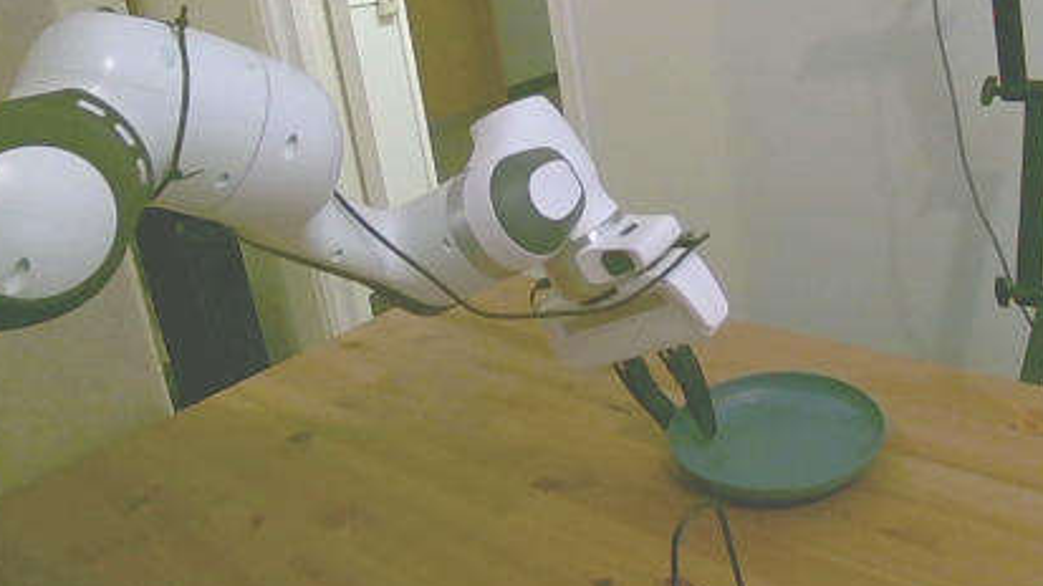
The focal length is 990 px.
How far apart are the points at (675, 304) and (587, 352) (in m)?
0.133
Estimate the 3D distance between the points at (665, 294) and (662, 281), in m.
0.019
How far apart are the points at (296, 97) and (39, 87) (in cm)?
13.6
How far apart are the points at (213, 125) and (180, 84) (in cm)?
2.8
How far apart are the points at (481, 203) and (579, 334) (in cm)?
21.7
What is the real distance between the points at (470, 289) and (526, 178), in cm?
11.1
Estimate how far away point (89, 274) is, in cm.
45.4
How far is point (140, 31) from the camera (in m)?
0.540
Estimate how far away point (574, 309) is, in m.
0.914
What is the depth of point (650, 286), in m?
0.847
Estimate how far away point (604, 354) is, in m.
0.916
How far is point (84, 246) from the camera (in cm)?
44.6
